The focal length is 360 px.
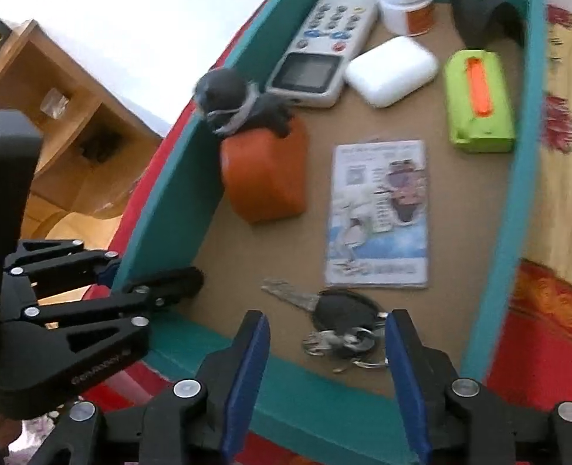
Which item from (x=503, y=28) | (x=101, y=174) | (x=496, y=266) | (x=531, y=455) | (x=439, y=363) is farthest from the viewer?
(x=101, y=174)

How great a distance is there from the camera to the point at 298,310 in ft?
0.65

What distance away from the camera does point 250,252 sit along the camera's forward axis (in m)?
0.22

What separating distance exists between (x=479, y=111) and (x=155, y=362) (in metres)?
0.22

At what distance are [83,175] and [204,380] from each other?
1531mm

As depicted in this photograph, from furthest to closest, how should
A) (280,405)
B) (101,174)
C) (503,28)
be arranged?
(101,174)
(503,28)
(280,405)

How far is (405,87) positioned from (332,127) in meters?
0.06

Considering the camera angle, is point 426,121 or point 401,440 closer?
point 401,440

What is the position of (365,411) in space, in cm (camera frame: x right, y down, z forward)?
(3.4, 8.2, 14.8)

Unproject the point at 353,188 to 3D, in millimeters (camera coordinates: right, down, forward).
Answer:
(39, -26, 207)

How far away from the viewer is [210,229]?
239 mm

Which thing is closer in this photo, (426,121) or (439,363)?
(439,363)

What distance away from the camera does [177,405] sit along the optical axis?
7.5 centimetres

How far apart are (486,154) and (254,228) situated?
147 mm

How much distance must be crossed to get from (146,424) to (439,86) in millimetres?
236

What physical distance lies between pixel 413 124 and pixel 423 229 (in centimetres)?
7.0

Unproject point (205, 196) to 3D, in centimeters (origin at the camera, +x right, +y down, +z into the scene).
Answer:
(-5.2, -2.2, 22.8)

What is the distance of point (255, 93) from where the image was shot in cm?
18.0

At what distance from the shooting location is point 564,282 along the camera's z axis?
146 millimetres

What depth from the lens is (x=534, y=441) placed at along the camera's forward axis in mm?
55

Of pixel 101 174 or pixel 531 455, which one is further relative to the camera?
pixel 101 174

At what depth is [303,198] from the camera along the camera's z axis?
0.690 feet

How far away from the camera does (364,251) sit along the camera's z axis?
0.630 ft
